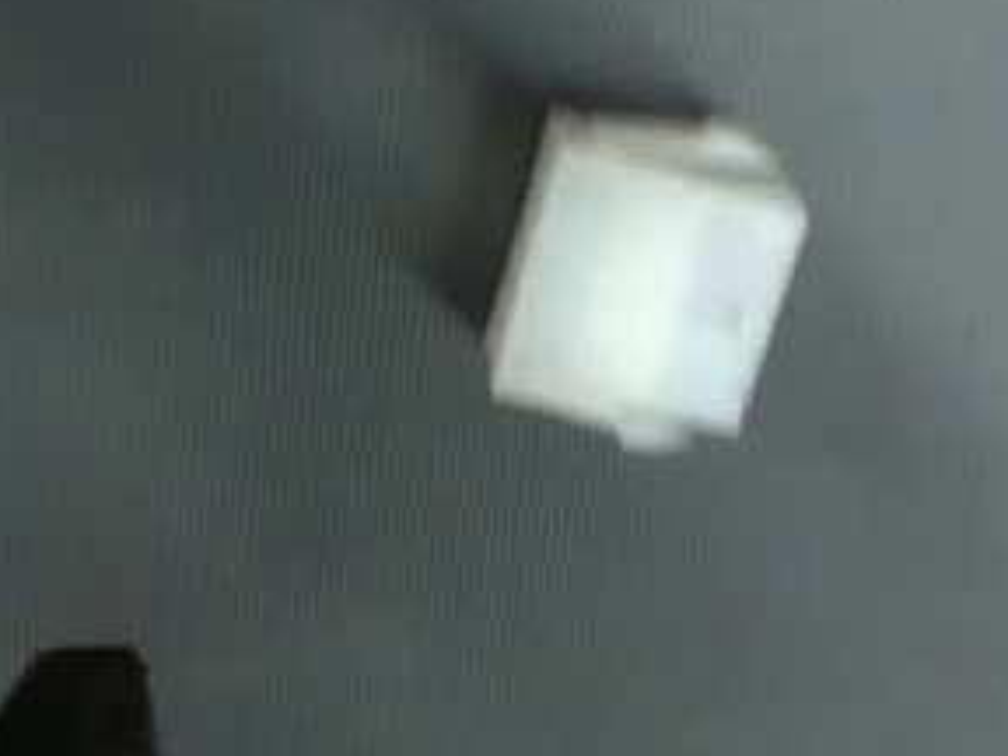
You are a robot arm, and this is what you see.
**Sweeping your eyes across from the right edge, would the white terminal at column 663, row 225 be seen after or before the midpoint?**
Before

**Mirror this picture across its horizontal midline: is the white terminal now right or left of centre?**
Right

